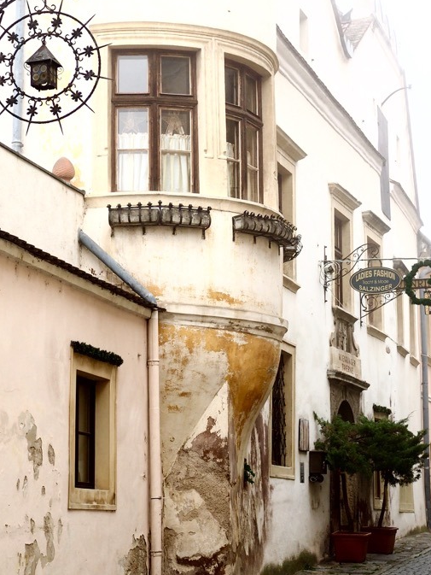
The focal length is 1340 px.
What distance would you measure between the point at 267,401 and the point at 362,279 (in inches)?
175

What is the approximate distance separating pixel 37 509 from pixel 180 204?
4.07 meters

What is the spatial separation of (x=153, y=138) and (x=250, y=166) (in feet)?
4.16

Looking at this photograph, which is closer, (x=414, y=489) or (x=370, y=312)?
(x=370, y=312)

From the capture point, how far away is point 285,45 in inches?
705

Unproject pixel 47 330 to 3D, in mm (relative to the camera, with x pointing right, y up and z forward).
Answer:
(-1371, -348, 11018)

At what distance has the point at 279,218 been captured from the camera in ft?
47.3

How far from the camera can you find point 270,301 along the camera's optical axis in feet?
46.8

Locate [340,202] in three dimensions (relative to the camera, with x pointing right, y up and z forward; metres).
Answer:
(2.02, 1.37, 21.72)

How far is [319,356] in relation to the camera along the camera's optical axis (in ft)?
65.3

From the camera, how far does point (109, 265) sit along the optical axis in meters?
13.3

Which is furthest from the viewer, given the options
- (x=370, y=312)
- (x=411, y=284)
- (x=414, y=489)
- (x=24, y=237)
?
(x=414, y=489)

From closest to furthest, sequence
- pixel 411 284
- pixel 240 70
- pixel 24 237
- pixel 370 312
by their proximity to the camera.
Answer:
pixel 24 237
pixel 240 70
pixel 411 284
pixel 370 312

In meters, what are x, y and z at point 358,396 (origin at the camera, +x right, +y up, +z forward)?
(2.42, -1.84, 22.65)

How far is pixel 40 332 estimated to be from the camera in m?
10.9

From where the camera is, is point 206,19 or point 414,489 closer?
point 206,19

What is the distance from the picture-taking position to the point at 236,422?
13.9 metres

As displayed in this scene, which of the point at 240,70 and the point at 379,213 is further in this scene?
the point at 379,213

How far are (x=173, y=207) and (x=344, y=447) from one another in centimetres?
709

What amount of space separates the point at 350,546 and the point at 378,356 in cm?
520

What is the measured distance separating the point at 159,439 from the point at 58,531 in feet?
8.44

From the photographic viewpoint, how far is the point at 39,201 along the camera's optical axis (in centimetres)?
1250

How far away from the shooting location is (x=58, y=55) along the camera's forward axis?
14.1 meters
